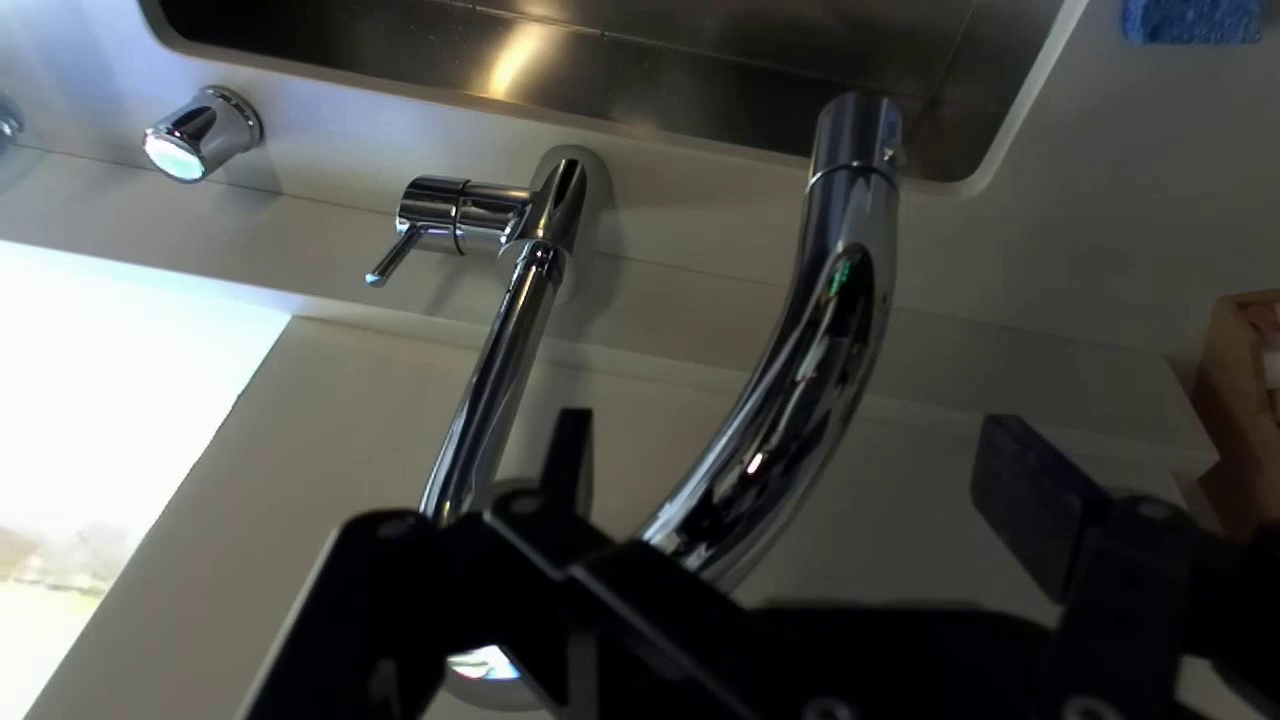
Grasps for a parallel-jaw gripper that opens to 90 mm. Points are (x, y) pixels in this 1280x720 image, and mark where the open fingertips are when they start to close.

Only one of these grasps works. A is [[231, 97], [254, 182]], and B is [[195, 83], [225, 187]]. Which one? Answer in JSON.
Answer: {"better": "B", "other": "slips"}

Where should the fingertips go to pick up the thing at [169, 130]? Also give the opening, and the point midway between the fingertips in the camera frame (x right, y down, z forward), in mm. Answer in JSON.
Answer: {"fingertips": [[185, 91], [217, 177]], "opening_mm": 63, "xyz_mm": [-297, -152, 491]}

